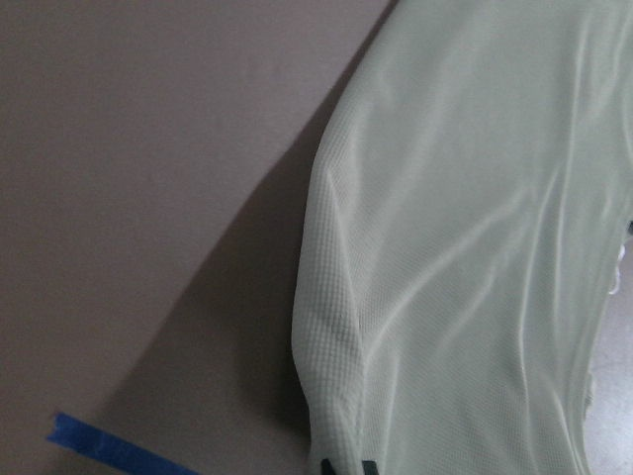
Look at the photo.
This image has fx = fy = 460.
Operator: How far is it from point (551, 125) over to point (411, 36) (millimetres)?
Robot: about 162 mm
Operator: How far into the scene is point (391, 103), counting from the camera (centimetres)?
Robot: about 25.8 cm
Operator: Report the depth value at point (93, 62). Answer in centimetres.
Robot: about 16.9 cm
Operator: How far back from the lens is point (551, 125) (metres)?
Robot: about 0.361 m
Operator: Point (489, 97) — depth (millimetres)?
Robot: about 313 mm
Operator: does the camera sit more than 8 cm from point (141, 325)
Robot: yes
